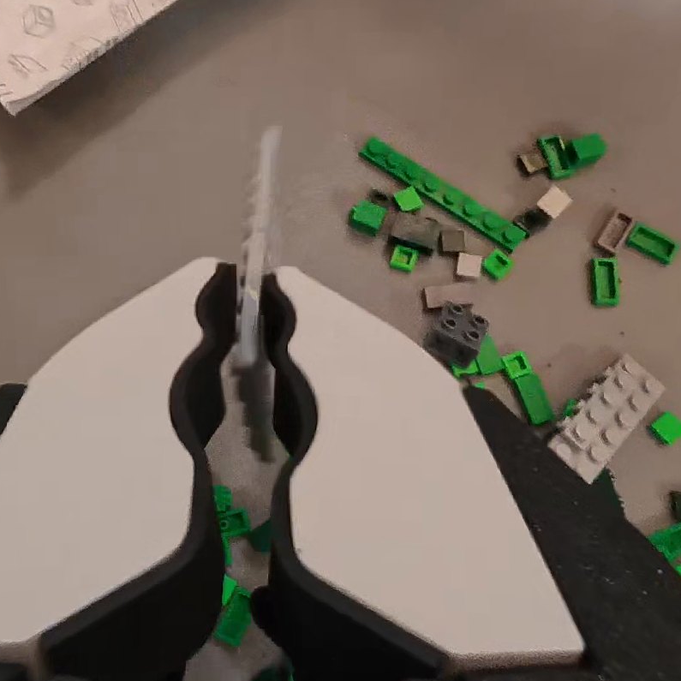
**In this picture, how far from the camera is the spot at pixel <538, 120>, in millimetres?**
The camera is 261 millimetres from the spot at pixel <538, 120>.

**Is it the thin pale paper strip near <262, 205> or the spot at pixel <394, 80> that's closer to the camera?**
The thin pale paper strip near <262, 205> is closest.

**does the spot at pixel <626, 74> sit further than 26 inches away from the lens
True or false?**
false

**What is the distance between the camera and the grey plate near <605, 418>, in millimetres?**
Looks like 226 millimetres.

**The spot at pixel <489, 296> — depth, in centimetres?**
I'd say 24.4 centimetres.

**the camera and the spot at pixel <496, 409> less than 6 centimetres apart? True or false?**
false

